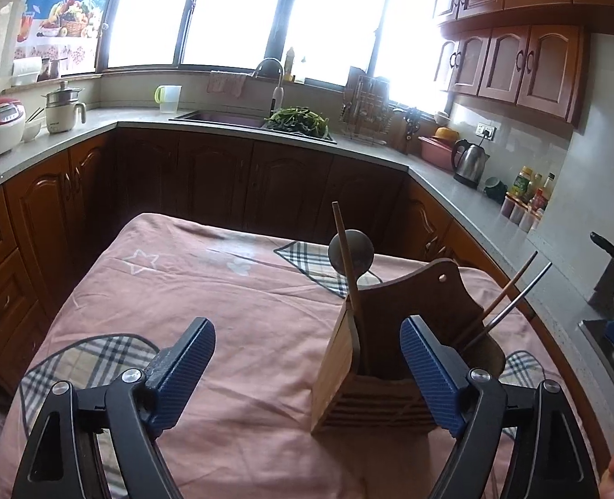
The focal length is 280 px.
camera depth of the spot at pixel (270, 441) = 0.22m
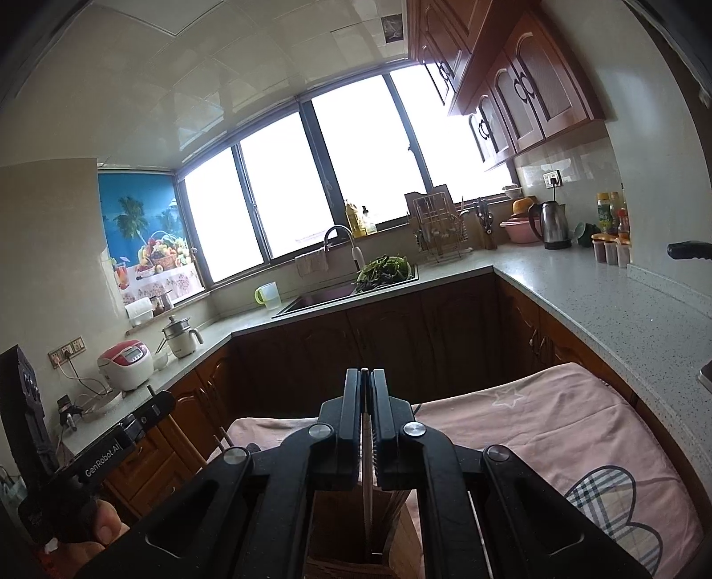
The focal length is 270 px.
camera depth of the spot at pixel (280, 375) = 1.47m
